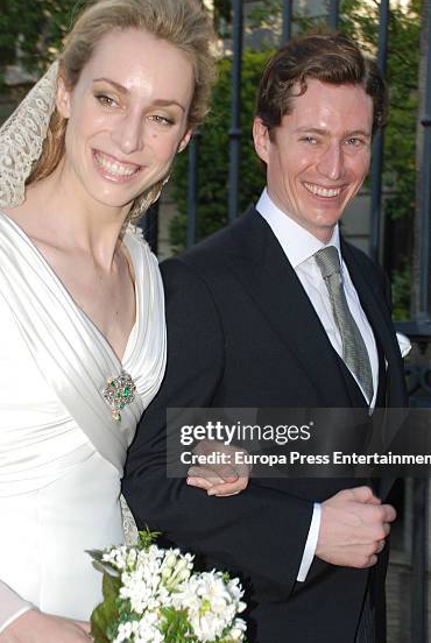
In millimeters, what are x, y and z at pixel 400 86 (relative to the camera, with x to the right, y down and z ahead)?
(1246, -1584, 6721)

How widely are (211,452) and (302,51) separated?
1.21 metres

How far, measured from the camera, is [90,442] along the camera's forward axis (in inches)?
90.6

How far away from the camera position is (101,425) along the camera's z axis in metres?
2.30

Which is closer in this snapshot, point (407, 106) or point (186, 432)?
point (186, 432)

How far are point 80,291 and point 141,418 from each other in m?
0.37

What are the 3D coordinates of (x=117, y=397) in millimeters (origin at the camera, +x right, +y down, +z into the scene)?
(-231, 179, 2342)

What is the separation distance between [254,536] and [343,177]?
41.8 inches

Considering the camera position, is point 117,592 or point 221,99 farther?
point 221,99

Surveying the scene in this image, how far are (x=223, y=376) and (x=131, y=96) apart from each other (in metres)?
0.75

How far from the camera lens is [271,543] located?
97.8 inches

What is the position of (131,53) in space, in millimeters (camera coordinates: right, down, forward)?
(-200, -636, 2362)

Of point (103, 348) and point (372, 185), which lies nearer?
point (103, 348)

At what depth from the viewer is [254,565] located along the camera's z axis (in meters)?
2.49

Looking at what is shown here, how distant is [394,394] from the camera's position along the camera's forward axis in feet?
9.48

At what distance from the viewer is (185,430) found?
8.32 feet

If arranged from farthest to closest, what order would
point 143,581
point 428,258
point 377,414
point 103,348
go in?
point 428,258, point 377,414, point 103,348, point 143,581

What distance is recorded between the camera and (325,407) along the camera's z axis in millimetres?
2621

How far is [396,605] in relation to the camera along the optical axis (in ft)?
21.2

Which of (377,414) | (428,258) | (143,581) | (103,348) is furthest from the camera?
(428,258)

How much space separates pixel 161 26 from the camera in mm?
2407

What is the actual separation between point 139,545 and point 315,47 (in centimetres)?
156

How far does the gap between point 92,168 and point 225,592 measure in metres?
1.06
